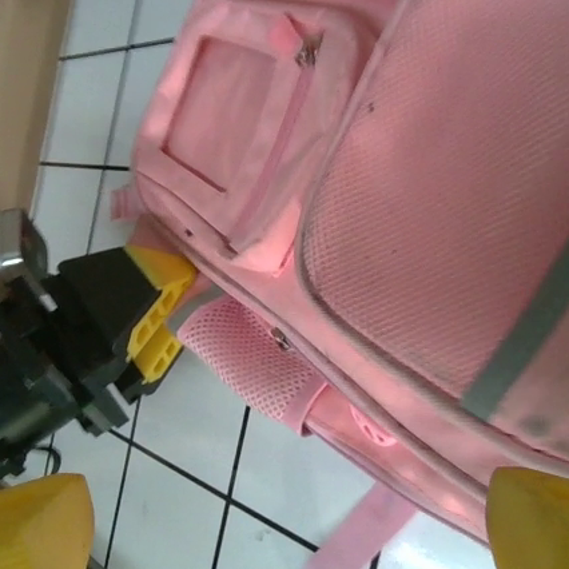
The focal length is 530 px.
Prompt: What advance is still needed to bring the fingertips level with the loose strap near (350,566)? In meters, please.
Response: Approx. 0.115 meters

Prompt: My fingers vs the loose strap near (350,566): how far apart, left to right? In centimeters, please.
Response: 3.7 centimeters to the right

